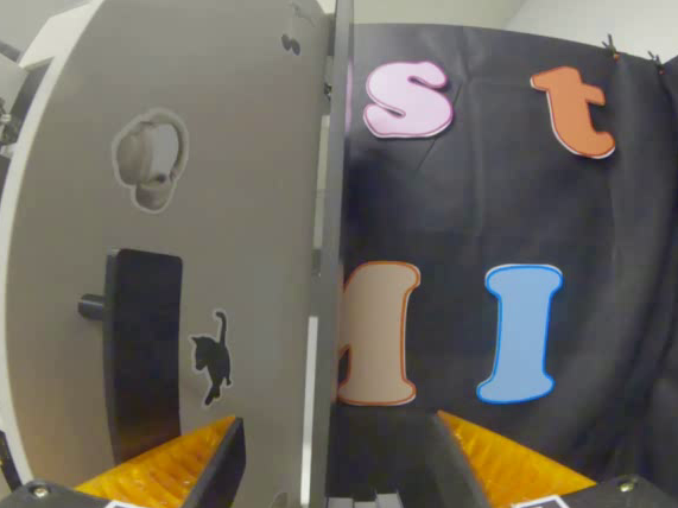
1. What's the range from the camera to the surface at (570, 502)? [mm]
62 millimetres.
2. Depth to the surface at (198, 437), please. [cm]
12.3 centimetres.
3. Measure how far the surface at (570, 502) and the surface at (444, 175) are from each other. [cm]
75.4 centimetres.
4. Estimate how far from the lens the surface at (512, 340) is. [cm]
69.0 centimetres.
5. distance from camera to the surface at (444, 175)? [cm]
75.2 centimetres.
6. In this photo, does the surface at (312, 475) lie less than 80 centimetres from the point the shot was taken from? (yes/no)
Yes.
